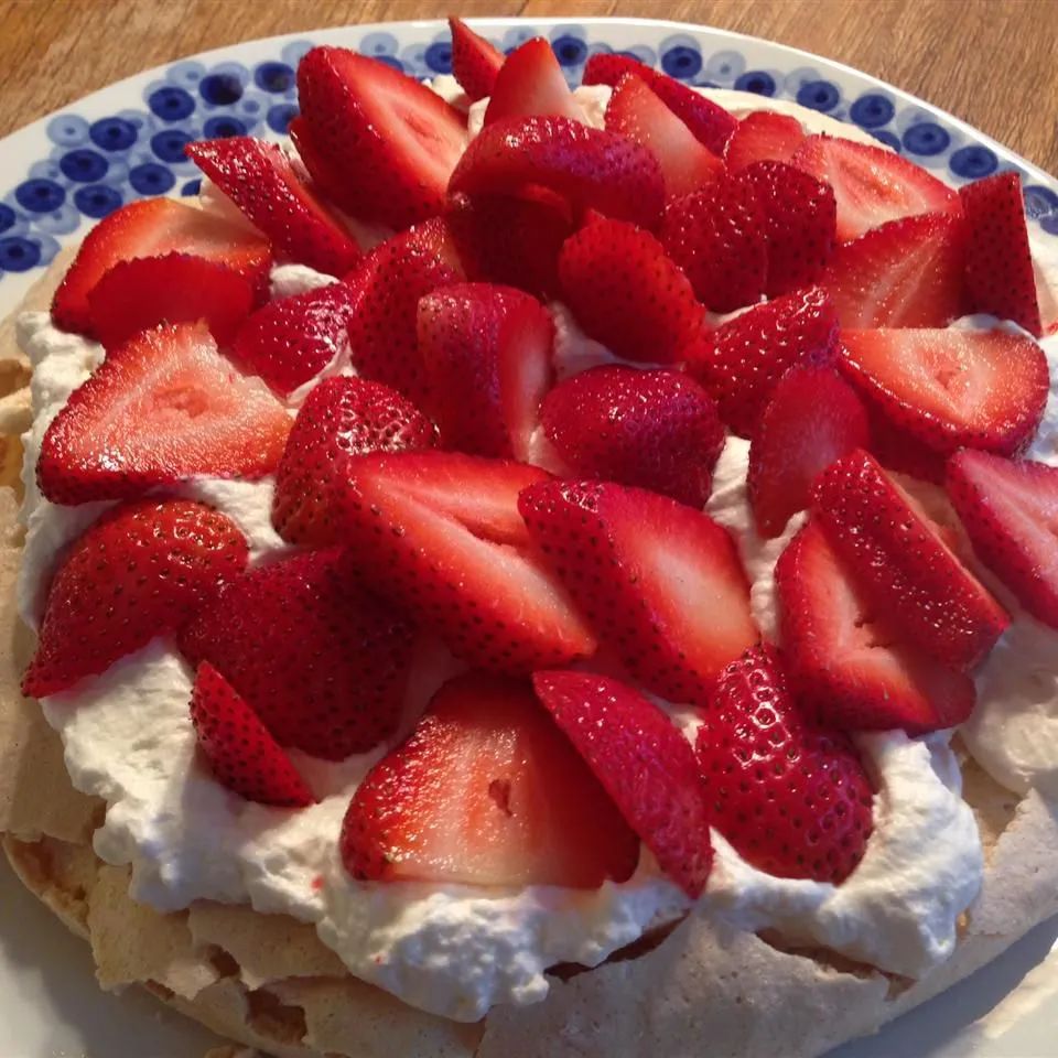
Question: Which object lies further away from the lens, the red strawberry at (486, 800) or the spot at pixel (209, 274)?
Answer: That would be the spot at pixel (209, 274).

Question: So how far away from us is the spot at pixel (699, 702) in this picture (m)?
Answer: Close to 0.28 m.

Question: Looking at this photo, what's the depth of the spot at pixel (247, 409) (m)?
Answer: About 0.31 m from the camera.

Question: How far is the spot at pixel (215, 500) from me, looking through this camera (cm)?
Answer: Depth: 29 cm.

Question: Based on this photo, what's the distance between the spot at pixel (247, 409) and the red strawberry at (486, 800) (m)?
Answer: Roughly 0.08 m.

